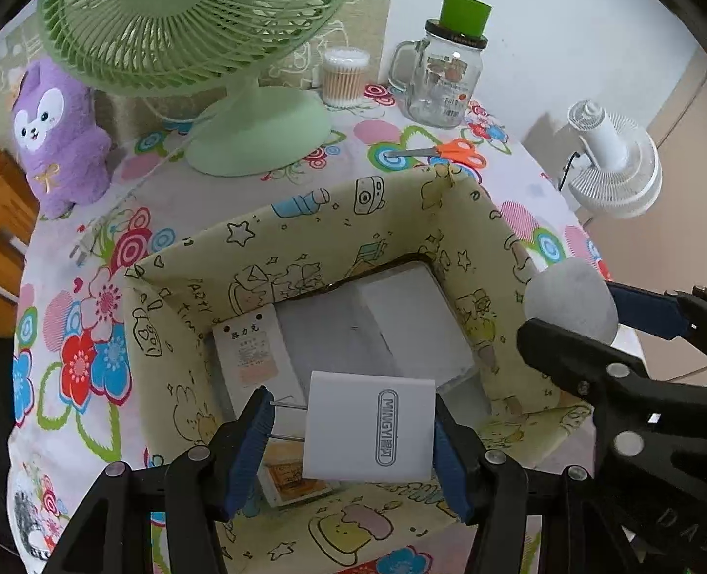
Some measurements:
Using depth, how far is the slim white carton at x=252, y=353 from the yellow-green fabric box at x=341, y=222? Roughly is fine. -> 9 centimeters
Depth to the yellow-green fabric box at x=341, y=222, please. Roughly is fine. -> 15 centimeters
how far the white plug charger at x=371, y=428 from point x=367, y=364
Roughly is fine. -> 10 centimeters
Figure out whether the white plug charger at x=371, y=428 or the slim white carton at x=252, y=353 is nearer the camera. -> The white plug charger
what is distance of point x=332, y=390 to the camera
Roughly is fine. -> 10 centimeters
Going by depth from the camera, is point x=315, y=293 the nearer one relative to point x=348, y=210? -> No
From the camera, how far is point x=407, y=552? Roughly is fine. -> 14 centimeters
